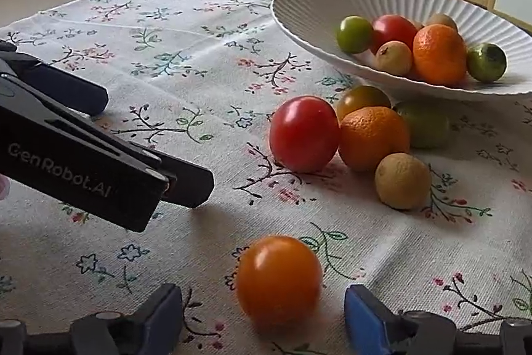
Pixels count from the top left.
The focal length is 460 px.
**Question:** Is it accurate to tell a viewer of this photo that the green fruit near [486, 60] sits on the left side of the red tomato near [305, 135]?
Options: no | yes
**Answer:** no

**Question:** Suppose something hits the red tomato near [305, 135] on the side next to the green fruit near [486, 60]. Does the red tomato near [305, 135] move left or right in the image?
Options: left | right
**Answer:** left

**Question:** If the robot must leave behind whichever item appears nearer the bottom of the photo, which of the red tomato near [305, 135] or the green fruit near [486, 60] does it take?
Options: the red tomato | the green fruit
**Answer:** the green fruit

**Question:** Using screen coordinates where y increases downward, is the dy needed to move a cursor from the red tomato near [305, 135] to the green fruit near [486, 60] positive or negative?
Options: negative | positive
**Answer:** negative

